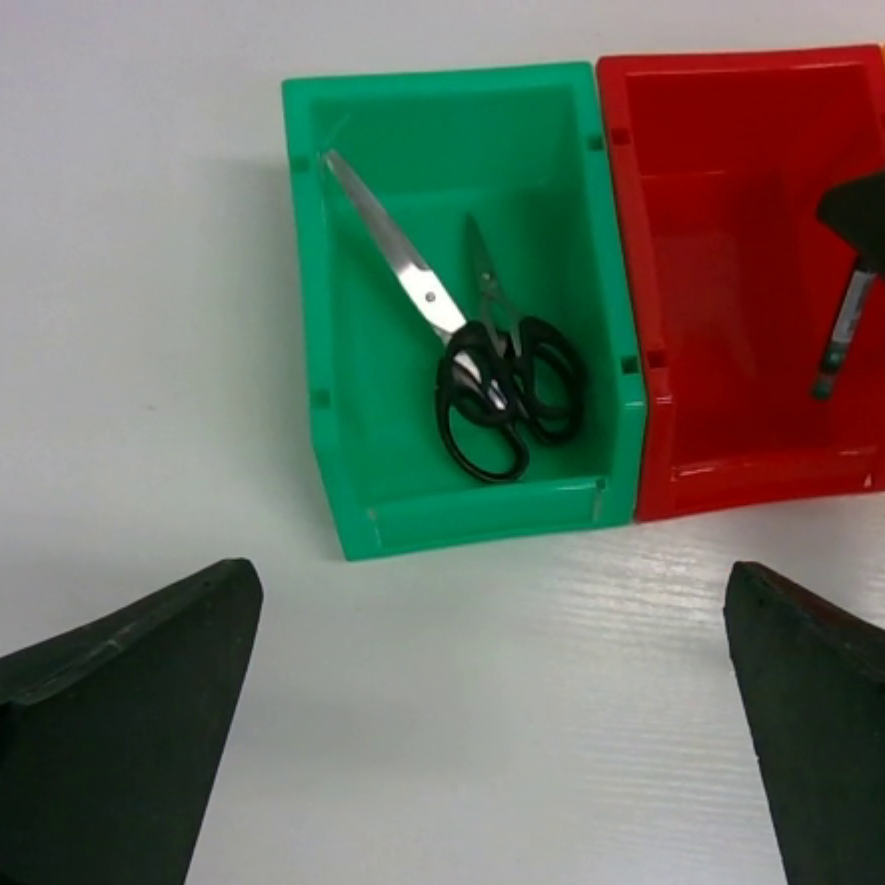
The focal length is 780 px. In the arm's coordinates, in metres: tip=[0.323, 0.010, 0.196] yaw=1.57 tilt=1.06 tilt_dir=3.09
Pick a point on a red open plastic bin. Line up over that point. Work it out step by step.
Red open plastic bin: at (734, 62)
Going straight down, the gripper lands at: (469, 605)
Gap right in the image ≈ 0.102 m
Gap up in the image ≈ 0.211 m
Image right, in the arm's axes = (cos(yaw), sin(yaw)) = (cos(1.57), sin(1.57)) = (0.001, 1.000)
Image up, in the arm's axes = (-sin(yaw), cos(yaw)) = (-1.000, 0.001)
Move = gap right · image right + gap up · image up = 0.102 · (0.001, 1.000) + 0.211 · (-1.000, 0.001) = (-0.211, 0.102) m
Goal = tip + move = (0.323, 0.010) + (-0.211, 0.102) = (0.112, 0.112) m
Length of the move = √((-0.211)² + 0.102²) = 0.234 m
Lined up already (within 0.02 m)? 0.234 ≥ 0.02, so no
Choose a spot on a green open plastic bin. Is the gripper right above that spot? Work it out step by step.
Green open plastic bin: at (436, 82)
Going straight down, the gripper lands at: (469, 605)
Gap right in the image ≈ -0.016 m
Gap up in the image ≈ 0.195 m
Image right, in the arm's axes = (cos(yaw), sin(yaw)) = (cos(1.57), sin(1.57)) = (0.001, 1.000)
Image up, in the arm's axes = (-sin(yaw), cos(yaw)) = (-1.000, 0.001)
Move = gap right · image right + gap up · image up = -0.016 · (0.001, 1.000) + 0.195 · (-1.000, 0.001) = (-0.195, -0.016) m
Goal = tip + move = (0.323, 0.010) + (-0.195, -0.016) = (0.128, -0.006) m
Length of the move = √((-0.195)² + (-0.016)²) = 0.196 m
Lined up (within 0.02 m)? 0.196 ≥ 0.02, so no
